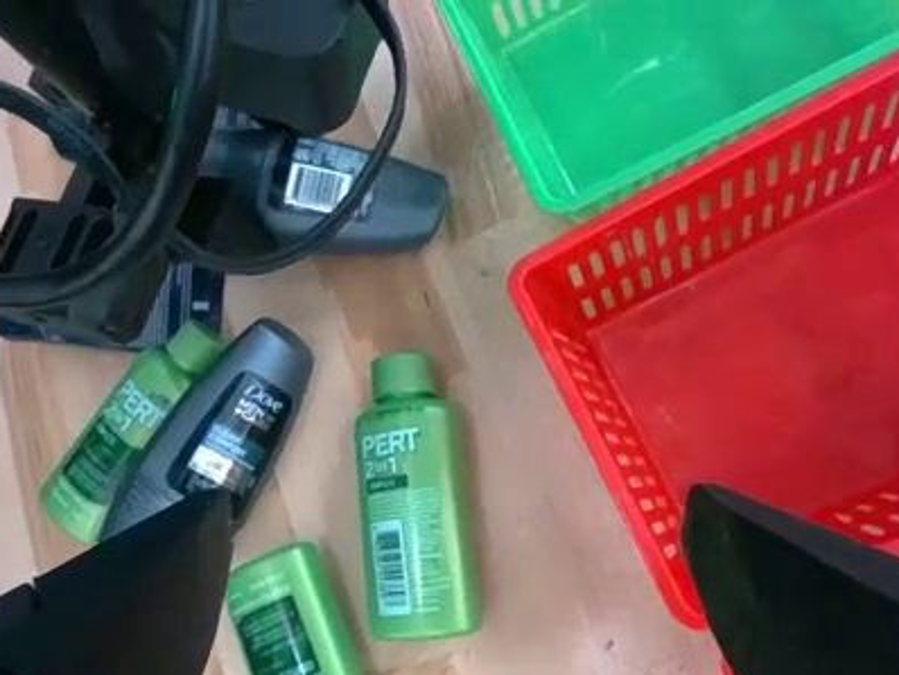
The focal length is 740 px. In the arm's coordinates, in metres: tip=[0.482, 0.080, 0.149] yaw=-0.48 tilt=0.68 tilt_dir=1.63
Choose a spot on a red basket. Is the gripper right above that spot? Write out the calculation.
Red basket: pixel (816, 317)
Going straight down, the gripper lands at: (608, 546)
Offset right in the picture ≈ 0.069 m
Offset up in the picture ≈ 0.073 m
Picture right, in the arm's axes = (cos(yaw), sin(yaw)) = (cos(-0.48), sin(-0.48)) = (0.887, -0.462)
Picture up, in the arm's axes = (-sin(yaw), cos(yaw)) = (0.462, 0.887)
Move = offset right · picture right + offset up · picture up = 0.069 · (0.887, -0.462) + 0.073 · (0.462, 0.887) = (0.095, 0.033) m
Goal = tip + move = (0.482, 0.080) + (0.095, 0.033) = (0.577, 0.113) m
Distance to move = √(0.095² + 0.033²) = 0.101 m
Lined up (within 0.02 m)? 0.101 ≥ 0.02, so no
